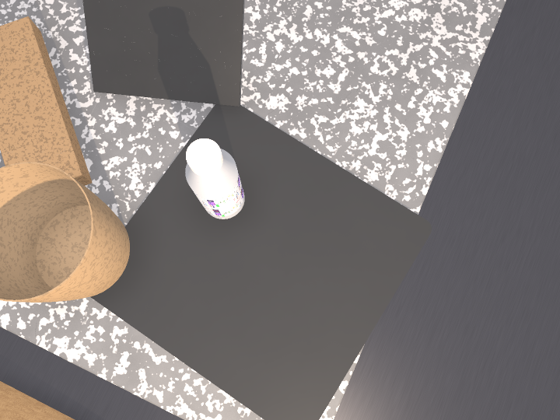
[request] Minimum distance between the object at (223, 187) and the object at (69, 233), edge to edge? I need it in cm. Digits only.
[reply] 8
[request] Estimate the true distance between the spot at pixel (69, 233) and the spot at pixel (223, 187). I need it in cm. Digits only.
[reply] 22
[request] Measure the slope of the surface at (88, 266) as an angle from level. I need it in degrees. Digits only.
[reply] 89
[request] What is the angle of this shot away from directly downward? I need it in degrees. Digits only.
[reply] 12
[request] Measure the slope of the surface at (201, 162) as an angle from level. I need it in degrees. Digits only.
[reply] 0
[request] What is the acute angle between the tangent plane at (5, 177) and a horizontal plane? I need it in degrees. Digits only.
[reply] 89
